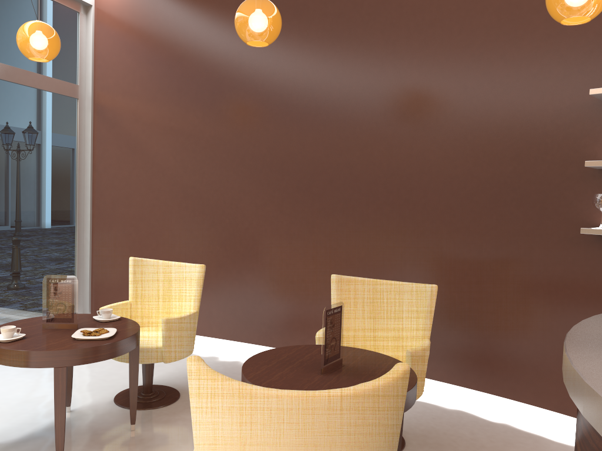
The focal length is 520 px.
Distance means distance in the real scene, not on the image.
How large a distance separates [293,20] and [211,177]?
167 centimetres

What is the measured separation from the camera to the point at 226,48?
5039 mm

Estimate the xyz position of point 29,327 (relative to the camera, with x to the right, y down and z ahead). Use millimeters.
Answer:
(-1681, 632, 3229)

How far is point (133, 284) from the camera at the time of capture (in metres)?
4.14

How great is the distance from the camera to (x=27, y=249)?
5037 millimetres

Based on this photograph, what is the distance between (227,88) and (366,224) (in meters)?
1.92

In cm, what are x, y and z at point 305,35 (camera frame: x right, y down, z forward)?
(5, -171, 470)

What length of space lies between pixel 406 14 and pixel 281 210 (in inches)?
78.4

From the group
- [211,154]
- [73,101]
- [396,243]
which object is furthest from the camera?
[73,101]

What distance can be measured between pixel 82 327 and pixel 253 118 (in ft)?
8.31

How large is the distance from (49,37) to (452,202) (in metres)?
3.27

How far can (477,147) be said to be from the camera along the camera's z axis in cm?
397

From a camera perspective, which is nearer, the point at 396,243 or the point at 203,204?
the point at 396,243

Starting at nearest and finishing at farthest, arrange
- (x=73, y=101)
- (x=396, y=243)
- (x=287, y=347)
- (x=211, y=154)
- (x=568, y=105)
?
(x=287, y=347), (x=568, y=105), (x=396, y=243), (x=211, y=154), (x=73, y=101)

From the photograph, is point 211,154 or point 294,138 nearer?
point 294,138

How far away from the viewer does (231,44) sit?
16.5 feet

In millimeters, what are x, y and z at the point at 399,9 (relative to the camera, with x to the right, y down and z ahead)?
(809, -1775, 4284)

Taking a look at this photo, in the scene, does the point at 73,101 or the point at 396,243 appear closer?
the point at 396,243

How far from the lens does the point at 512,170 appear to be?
3.81 meters

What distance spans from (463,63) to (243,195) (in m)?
2.28

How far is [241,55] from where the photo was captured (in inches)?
196

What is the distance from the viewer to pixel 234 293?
511 centimetres

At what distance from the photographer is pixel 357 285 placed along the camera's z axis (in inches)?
143
